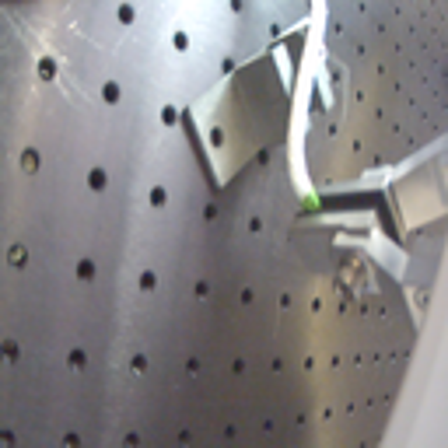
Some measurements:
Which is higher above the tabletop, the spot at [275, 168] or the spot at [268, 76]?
the spot at [268, 76]

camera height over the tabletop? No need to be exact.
about 5 inches

